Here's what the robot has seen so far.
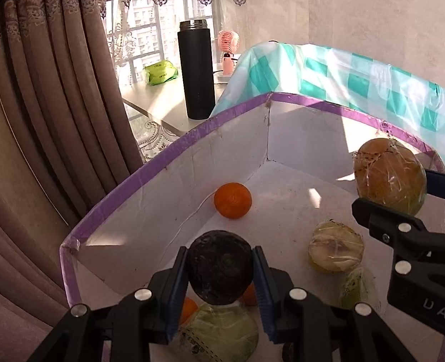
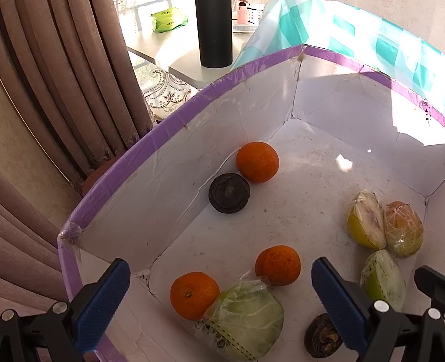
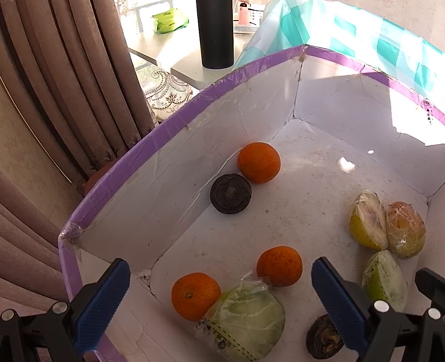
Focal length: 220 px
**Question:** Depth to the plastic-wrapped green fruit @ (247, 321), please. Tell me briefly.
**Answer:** About 5.1in from the camera.

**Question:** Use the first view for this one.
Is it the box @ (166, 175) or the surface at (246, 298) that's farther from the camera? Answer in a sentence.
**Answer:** I think the box @ (166, 175).

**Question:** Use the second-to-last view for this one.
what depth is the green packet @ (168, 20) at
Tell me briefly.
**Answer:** 25.2in, roughly.

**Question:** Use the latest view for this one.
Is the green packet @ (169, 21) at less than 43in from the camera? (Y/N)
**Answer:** Y

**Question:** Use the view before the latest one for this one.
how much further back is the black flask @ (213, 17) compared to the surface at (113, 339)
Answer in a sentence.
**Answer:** It's 9.2in farther away.

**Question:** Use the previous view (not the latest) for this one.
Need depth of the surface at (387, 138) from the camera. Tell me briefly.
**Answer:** Around 8.7in.

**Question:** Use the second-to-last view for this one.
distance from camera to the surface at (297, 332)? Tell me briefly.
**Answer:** 5.9in or so.

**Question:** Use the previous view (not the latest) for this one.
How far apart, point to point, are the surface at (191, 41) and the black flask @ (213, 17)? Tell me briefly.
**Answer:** ~9.8in

